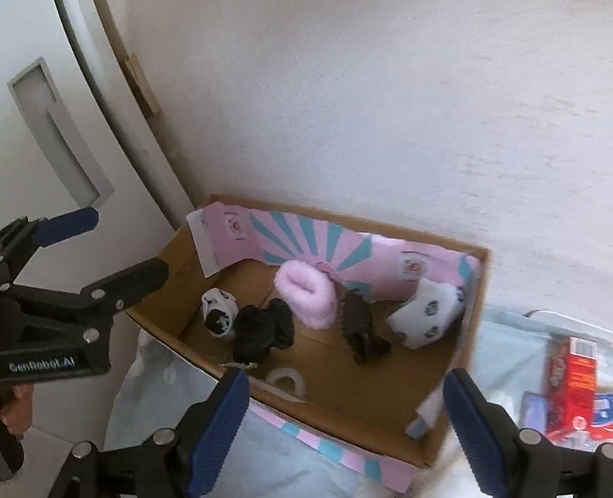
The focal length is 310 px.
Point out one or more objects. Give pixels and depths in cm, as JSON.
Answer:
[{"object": "red carton", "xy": [571, 387], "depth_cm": 16.4}]

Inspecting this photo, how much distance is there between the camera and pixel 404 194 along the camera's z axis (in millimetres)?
236

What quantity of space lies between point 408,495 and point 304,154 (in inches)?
12.17

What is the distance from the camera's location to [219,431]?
7.9 cm

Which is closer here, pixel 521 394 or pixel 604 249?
pixel 604 249

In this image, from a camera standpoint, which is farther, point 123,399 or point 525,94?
point 123,399

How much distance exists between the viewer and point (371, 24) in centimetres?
15.3

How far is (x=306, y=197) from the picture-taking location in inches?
11.87

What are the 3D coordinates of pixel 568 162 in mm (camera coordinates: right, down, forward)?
(158, -61, 136)

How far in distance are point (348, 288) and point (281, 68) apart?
0.226 meters

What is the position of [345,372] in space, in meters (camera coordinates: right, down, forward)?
(0.036, 0.119, 0.280)

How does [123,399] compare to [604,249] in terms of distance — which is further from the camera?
[123,399]

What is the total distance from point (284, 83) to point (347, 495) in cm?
34.5

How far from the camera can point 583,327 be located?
0.658ft

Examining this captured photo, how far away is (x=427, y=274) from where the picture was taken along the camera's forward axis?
25.1 centimetres

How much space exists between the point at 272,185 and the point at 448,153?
0.592 ft

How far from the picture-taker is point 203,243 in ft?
1.219

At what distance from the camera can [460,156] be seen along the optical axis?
18.5 centimetres
